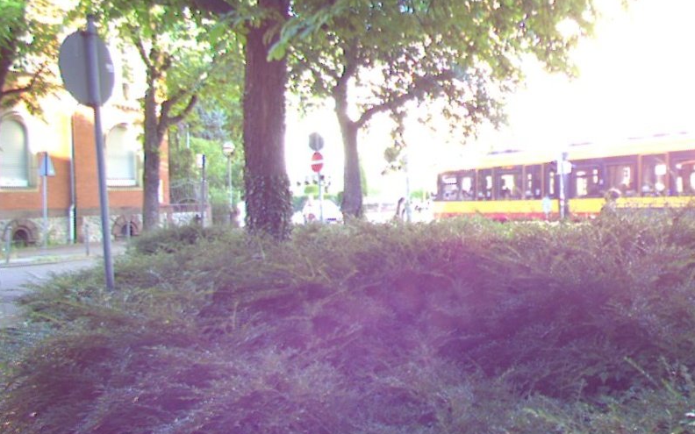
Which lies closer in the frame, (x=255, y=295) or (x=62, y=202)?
(x=255, y=295)

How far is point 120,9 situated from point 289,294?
13.7 metres

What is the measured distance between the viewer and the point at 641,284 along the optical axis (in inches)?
189

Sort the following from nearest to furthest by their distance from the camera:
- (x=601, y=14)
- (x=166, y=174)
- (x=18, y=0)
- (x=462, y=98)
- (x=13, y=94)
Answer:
1. (x=601, y=14)
2. (x=462, y=98)
3. (x=18, y=0)
4. (x=13, y=94)
5. (x=166, y=174)

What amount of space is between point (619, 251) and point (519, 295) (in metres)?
0.73

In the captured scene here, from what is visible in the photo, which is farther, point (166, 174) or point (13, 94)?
point (166, 174)

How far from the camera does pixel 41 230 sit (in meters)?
33.4

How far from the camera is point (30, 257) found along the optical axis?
2953 centimetres

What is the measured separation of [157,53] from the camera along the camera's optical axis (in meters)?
31.6

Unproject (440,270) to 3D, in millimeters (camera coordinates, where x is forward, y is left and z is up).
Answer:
(5945, -651, -353)

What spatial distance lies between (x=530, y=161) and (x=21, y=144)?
65.0 feet

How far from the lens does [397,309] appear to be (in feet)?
19.2

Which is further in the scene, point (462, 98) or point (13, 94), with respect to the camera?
point (13, 94)

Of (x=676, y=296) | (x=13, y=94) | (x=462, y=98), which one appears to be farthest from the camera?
(x=13, y=94)

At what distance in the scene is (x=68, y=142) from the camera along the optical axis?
3448 centimetres

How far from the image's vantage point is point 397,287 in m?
5.84

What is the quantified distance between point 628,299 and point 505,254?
1.15 meters

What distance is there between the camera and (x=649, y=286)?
16.2ft

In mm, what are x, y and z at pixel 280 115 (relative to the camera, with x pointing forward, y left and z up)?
(13915, 987, 1537)

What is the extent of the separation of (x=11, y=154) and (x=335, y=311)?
30.0 meters

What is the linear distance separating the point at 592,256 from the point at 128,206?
32.8 m

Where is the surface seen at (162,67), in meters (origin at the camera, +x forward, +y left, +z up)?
(31.29, 6.14, 5.00)

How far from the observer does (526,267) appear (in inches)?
215
